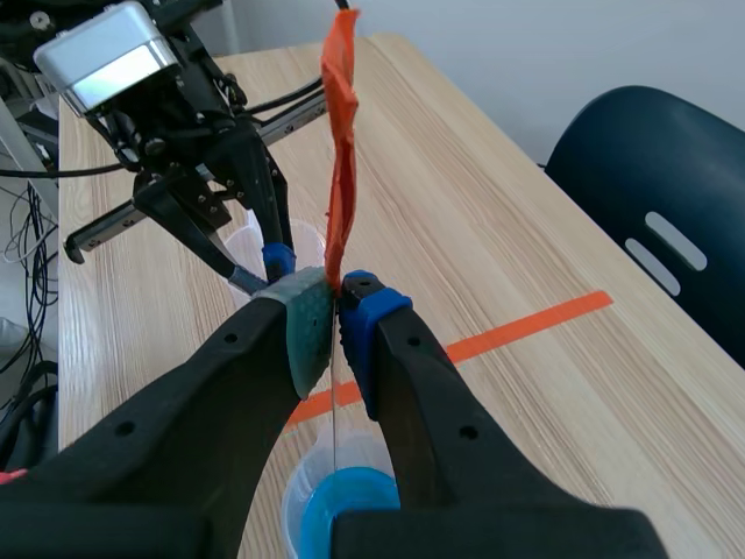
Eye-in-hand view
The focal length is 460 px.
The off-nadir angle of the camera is 39 degrees.
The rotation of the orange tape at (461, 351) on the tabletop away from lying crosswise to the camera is 22 degrees.
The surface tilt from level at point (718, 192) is 61 degrees.
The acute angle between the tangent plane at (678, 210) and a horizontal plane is 81 degrees.
